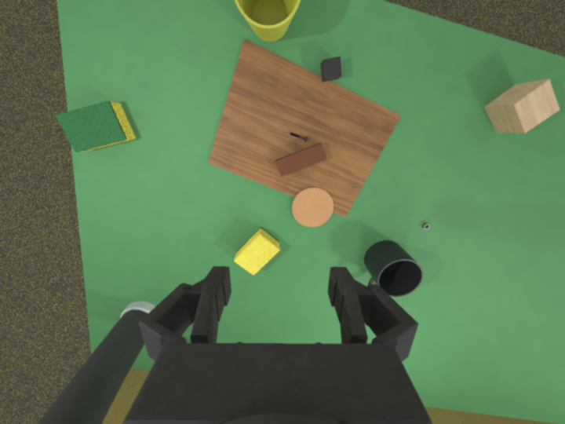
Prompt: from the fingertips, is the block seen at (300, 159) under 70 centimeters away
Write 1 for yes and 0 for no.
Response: 1

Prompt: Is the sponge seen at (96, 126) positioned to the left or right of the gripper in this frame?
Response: Left.

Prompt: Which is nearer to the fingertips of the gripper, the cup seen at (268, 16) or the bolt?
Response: The bolt.

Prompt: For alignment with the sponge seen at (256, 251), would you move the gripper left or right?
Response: Left.

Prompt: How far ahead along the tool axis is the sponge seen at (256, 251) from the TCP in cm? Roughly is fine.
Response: Approximately 28 centimeters.

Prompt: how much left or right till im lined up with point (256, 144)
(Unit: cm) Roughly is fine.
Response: Left 4 centimeters.

